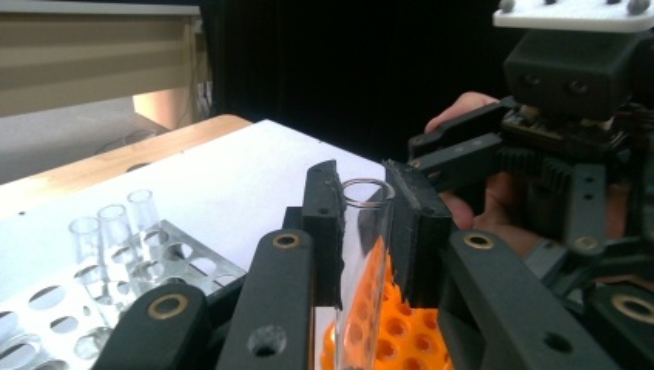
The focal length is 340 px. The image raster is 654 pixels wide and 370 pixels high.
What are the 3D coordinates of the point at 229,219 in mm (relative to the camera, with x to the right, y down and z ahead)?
(-113, 40, 389)

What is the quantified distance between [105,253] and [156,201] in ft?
0.61

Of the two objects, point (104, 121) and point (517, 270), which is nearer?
point (517, 270)

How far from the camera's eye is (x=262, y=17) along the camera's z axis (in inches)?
52.37

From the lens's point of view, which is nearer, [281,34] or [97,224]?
[97,224]

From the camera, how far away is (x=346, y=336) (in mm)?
95

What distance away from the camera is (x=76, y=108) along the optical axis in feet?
6.81

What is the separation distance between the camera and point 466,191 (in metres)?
0.17

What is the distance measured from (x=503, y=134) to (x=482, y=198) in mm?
35

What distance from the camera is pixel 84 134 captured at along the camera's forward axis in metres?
1.83

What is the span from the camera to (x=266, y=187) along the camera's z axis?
17.97 inches

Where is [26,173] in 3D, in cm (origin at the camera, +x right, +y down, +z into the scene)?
(-133.5, -5.3, 147.9)

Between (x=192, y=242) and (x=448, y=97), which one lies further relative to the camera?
(x=448, y=97)

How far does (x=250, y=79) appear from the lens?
144.1cm

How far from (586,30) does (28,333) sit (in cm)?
28.9

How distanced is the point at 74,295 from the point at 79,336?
31 millimetres

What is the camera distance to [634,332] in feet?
0.18
